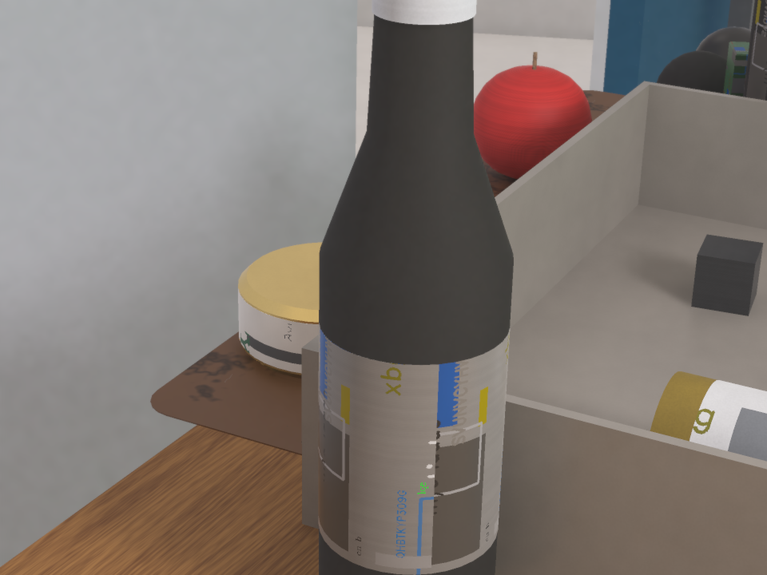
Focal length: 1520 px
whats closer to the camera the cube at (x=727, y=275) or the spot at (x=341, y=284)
spot at (x=341, y=284)
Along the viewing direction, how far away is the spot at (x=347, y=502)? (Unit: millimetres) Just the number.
481
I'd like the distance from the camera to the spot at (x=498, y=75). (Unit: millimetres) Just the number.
904
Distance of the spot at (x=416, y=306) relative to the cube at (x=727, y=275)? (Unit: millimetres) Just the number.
337
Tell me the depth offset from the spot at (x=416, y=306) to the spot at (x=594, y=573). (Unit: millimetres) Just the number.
79
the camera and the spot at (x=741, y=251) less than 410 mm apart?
no
